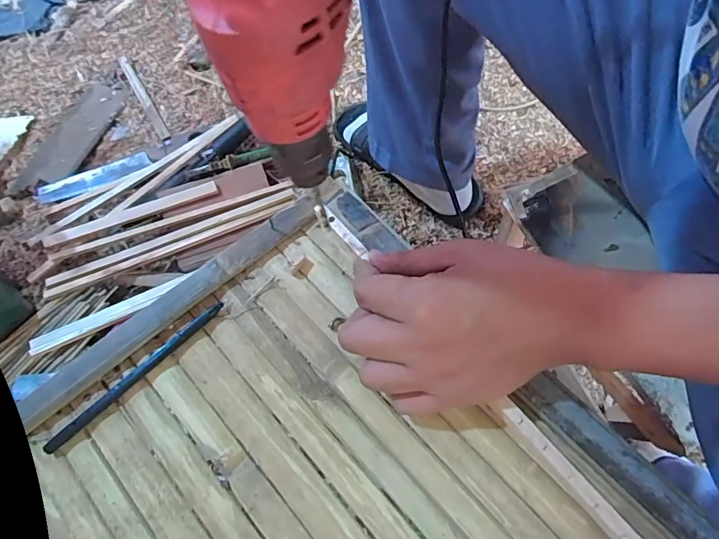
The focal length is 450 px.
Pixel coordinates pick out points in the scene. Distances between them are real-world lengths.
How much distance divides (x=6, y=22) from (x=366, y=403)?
123.4cm

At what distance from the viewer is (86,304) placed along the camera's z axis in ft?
2.217

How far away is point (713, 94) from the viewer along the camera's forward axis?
263 mm

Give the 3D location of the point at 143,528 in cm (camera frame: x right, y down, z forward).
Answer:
(-12.6, 15.1, 26.4)

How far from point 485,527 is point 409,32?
0.459 m

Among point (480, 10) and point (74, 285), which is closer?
point (480, 10)

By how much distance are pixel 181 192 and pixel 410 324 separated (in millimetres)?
601

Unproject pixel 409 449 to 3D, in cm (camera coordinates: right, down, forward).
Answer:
(3.1, 11.0, 27.6)

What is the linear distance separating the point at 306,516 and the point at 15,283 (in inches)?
26.55

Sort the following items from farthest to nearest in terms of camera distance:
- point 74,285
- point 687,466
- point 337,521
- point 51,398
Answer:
point 74,285, point 687,466, point 51,398, point 337,521

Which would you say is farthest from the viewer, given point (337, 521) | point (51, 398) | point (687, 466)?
point (687, 466)

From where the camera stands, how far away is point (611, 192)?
517 mm

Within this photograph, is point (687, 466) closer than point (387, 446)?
No

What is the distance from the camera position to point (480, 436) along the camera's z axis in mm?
277

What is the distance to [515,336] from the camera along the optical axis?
238mm

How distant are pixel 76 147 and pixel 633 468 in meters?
0.969

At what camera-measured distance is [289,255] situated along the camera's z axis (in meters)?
0.329

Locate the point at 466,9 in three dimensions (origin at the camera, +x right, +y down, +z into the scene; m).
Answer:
(0.102, -0.248, 0.430)

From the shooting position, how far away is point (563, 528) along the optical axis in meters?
0.253

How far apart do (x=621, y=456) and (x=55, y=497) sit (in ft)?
1.101

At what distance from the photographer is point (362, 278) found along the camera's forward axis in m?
0.274

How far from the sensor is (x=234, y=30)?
0.515ft

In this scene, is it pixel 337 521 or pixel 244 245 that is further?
pixel 244 245
